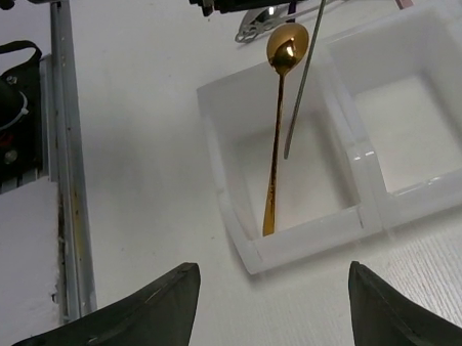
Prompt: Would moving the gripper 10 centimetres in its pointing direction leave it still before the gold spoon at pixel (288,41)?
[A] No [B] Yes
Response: B

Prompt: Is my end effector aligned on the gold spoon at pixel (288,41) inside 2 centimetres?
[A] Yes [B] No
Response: B

